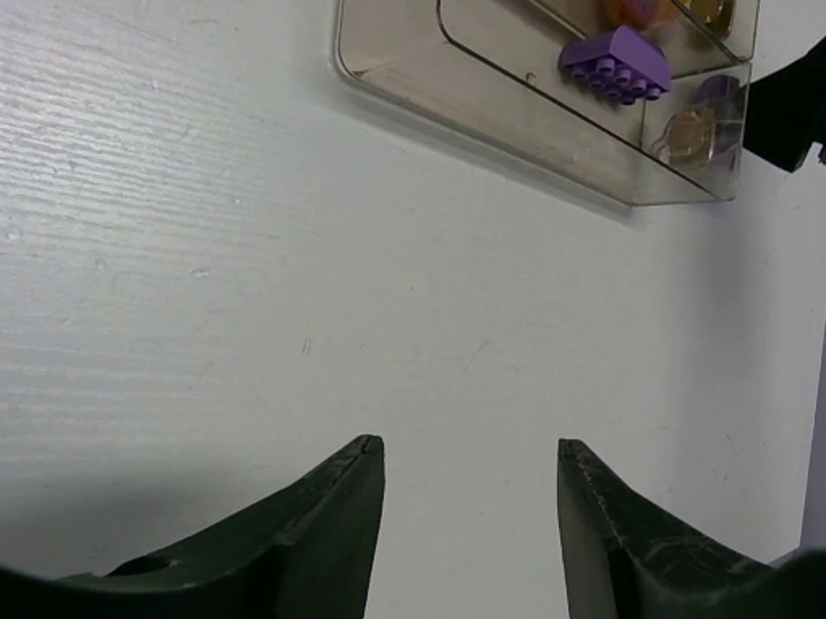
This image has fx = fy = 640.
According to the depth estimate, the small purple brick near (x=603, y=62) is 329 mm from the camera.
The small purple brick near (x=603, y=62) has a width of 37 mm.
